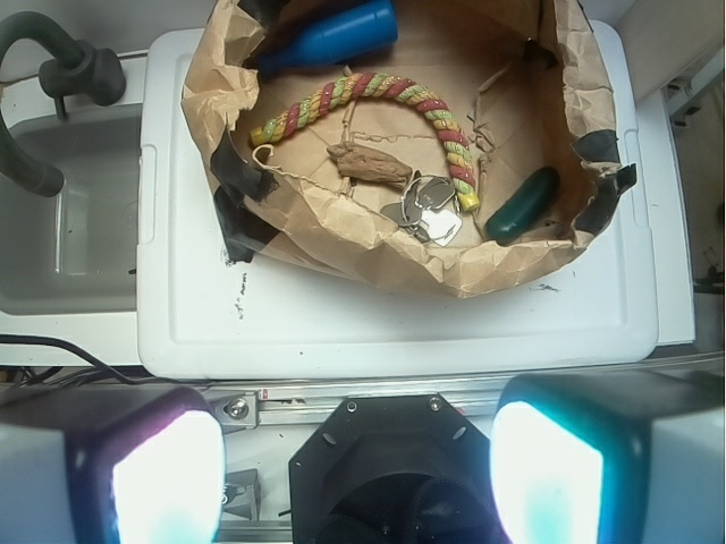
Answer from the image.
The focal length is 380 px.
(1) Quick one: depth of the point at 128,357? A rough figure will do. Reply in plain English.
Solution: It's about 32 cm away.
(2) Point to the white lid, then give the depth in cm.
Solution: 397,324, 29 cm
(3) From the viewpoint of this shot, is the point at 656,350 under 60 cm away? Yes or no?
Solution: yes
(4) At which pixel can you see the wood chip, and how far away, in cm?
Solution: 370,164, 28 cm
